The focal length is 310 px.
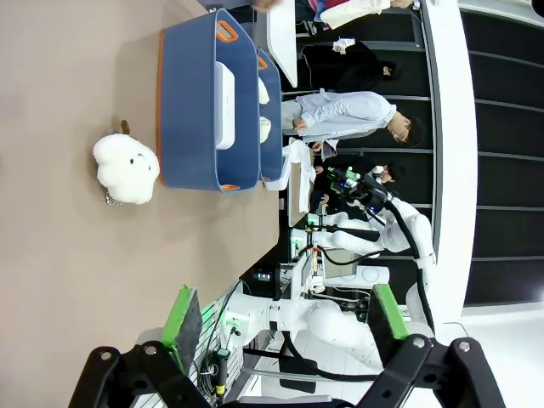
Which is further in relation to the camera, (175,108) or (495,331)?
(495,331)

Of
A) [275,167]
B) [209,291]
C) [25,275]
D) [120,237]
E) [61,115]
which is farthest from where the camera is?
[275,167]

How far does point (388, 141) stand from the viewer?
4.58 meters

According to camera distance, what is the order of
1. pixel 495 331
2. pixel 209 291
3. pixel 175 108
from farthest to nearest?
pixel 495 331, pixel 209 291, pixel 175 108

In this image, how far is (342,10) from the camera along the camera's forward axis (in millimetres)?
1985

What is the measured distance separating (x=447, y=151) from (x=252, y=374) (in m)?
4.19

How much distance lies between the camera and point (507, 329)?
11.434 ft

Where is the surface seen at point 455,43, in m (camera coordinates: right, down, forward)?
(2.825, -2.812, 3.750)

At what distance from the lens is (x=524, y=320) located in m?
3.56

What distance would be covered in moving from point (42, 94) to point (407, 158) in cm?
493.8

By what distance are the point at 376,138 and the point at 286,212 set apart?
3.21m

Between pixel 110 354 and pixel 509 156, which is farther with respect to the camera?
pixel 509 156

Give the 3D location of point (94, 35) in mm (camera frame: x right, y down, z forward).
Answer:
(-211, -213, 263)

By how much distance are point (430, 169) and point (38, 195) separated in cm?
496.8

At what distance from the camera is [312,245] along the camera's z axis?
239.4cm

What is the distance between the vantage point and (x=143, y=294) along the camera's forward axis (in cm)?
38.2

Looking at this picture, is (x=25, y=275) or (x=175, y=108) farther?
(x=175, y=108)

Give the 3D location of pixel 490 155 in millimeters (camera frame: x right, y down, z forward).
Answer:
(3199, -966, 3798)

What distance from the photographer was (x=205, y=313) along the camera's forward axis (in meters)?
0.88

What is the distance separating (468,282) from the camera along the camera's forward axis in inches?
161.92

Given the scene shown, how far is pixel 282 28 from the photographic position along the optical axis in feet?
4.09

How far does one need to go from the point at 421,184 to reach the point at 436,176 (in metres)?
0.30

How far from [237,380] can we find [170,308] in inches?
35.71
